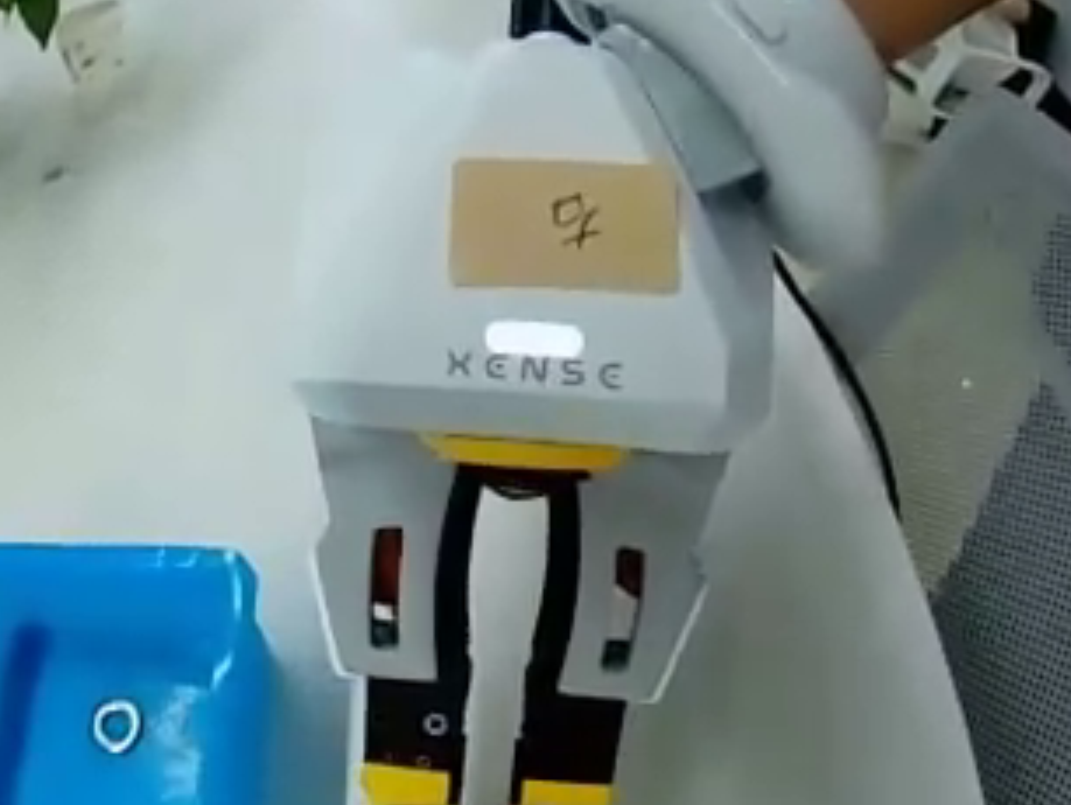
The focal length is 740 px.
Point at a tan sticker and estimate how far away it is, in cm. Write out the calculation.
Position in the image: (554, 225)
Opposite edges: (453, 222), (677, 229)
Size in pixels = sqrt((677 - 453)^2 + (229 - 222)^2) = 224 px
True size ≈ 2.7 cm
Depth = focal length * true size / size in pixels = 740 * 2.7 / 224 = 8.9 cm
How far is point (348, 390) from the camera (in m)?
0.090
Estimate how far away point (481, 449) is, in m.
0.100
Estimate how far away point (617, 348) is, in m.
0.084
